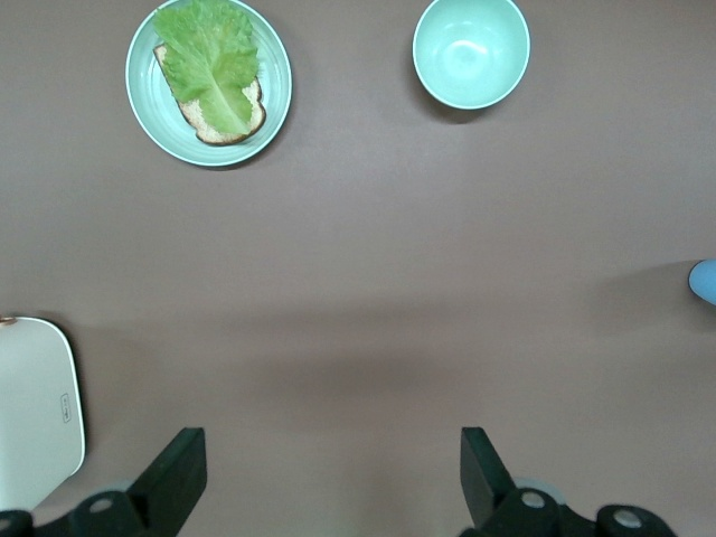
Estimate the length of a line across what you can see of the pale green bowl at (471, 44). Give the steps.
Actual size: about 13.4 cm
Edge pixels: (413, 54), (528, 54)
Size in the image = 528 - 413 = 115 px
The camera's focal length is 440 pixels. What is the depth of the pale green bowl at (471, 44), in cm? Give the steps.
Depth = focal length * actual size / size in the image = 440 * 13.4 / 115 = 51.3 cm
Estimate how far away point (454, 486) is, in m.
0.641
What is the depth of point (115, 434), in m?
0.619
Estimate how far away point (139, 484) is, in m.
0.116
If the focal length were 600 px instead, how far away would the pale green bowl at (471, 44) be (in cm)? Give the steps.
Depth = focal length * actual size / size in the image = 600 * 13.4 / 115 = 69.9 cm
